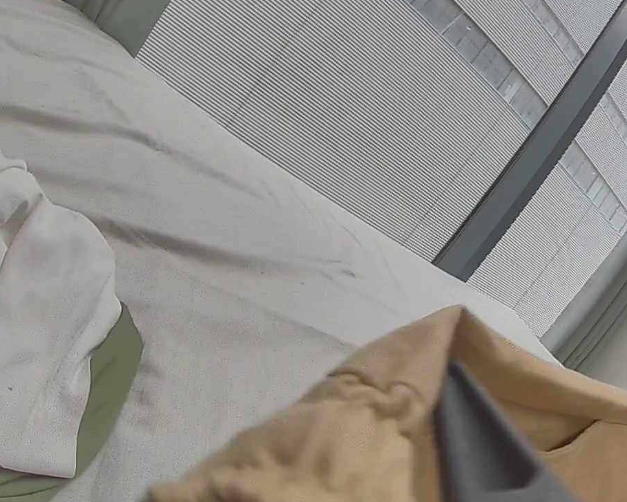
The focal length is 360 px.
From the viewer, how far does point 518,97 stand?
3.744ft

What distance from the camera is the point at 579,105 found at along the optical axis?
1.062 meters

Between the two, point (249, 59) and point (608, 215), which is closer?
point (249, 59)

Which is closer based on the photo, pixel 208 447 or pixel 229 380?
pixel 208 447

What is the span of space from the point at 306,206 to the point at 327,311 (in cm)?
41.3

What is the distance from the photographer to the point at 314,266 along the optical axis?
0.594m

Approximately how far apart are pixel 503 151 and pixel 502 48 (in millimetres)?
411

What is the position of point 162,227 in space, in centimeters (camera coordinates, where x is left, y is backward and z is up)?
(17.2, -40.5, 2.1)

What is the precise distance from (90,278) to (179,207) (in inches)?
9.16

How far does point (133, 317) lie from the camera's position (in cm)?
29.2

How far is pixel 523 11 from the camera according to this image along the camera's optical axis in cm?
97.8

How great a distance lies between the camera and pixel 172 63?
0.959 metres

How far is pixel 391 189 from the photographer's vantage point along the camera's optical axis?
1.235 metres

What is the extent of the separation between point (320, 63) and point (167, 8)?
1.626ft

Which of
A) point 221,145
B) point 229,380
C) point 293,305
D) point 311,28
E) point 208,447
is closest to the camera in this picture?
point 208,447

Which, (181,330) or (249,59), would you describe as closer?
(181,330)

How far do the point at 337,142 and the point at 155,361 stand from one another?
0.983 m

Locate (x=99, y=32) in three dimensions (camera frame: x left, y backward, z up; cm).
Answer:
(59.4, -78.2, 52.6)

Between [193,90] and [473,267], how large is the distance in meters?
1.170

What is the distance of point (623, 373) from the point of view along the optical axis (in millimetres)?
1393

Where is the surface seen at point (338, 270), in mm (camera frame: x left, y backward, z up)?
(-44, -652, -36)

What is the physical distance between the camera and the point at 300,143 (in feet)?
3.663

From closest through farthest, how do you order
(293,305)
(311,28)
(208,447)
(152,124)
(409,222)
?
1. (208,447)
2. (293,305)
3. (152,124)
4. (311,28)
5. (409,222)
